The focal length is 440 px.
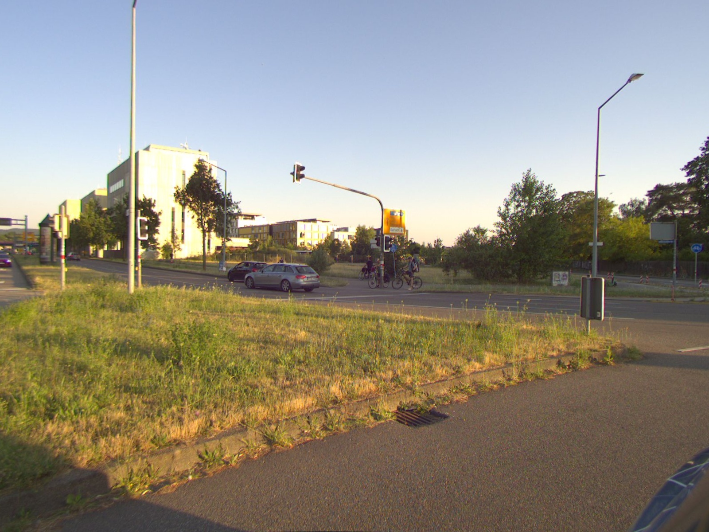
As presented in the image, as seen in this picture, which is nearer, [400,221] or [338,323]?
[338,323]

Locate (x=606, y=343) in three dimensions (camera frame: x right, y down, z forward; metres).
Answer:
(4.14, 1.23, 7.54)

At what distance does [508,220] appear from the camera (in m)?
31.3

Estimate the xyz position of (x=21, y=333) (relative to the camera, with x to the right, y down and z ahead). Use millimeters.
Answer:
(-5111, 993, 6462)

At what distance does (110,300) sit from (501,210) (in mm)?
27423

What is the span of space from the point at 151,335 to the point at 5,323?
3298mm

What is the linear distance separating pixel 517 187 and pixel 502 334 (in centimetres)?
2697

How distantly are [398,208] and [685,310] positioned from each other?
48.8 ft

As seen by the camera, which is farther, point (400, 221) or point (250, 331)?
point (400, 221)

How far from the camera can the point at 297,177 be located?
2147 centimetres

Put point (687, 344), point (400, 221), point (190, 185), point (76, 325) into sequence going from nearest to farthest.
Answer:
point (76, 325)
point (687, 344)
point (400, 221)
point (190, 185)

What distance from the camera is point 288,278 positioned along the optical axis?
70.8ft

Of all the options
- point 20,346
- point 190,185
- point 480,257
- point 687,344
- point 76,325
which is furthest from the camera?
point 190,185

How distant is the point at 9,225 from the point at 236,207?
52.0 m

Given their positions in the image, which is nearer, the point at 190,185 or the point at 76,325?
the point at 76,325

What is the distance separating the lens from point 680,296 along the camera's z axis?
896 inches

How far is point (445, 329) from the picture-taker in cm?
807

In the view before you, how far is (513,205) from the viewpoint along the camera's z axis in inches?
1272

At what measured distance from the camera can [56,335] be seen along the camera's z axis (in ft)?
22.0

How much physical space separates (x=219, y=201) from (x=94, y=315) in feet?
122

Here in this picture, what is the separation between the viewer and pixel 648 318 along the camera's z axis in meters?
12.8

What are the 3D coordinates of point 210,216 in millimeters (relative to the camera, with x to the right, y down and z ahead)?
(-14013, -4683, 42036)

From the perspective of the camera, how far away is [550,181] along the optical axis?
30.9 meters
